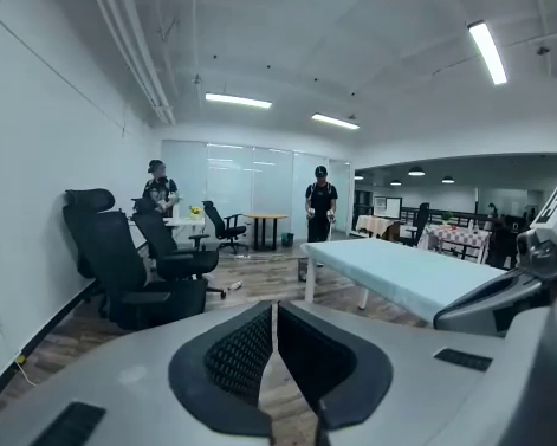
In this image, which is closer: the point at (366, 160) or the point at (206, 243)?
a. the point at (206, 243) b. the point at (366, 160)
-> a
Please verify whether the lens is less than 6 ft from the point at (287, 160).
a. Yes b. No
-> b
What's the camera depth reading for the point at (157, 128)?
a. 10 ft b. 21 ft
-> a
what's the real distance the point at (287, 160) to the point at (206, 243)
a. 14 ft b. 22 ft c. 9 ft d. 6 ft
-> c
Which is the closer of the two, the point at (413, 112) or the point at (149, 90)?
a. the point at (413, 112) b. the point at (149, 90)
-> b
